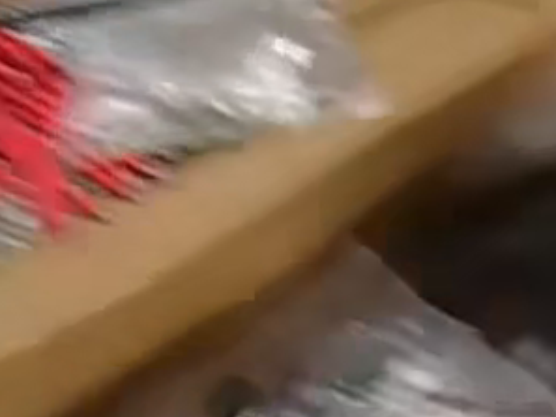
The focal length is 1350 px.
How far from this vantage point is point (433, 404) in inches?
16.38

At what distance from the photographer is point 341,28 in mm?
544

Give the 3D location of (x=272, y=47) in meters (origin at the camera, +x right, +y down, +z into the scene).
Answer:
(-0.002, -0.064, 0.540)

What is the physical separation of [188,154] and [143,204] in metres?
0.028

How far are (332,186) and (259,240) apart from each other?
0.097ft

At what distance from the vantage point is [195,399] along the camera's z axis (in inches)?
16.90

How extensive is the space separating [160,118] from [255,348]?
0.112 meters

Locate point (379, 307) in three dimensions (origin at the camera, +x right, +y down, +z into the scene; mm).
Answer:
(33, 33, 446)

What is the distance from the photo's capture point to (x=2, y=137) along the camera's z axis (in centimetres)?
52.0

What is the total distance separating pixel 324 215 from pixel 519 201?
0.072 metres

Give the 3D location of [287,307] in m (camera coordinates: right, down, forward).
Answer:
(0.003, 0.033, 0.447)

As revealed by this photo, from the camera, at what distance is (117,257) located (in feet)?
1.540

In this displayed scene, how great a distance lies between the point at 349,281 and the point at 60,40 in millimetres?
176

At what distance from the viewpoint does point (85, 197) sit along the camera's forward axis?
482mm

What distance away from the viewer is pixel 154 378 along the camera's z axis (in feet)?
1.408

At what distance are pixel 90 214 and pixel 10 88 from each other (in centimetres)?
8.2

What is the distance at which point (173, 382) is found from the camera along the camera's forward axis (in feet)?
1.411

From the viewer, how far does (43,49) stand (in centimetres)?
54.6
